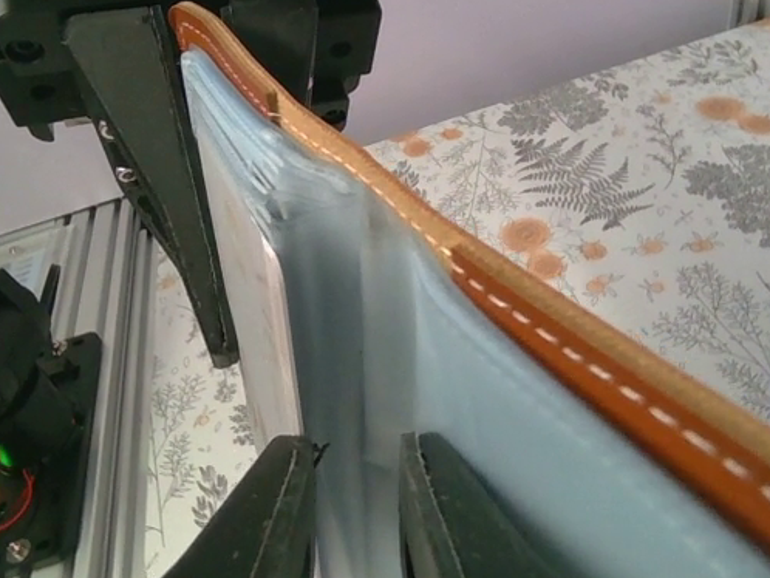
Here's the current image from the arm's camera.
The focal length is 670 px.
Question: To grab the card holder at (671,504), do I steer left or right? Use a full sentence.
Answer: Horizontally, the card holder at (671,504) is offset from the gripper to the right.

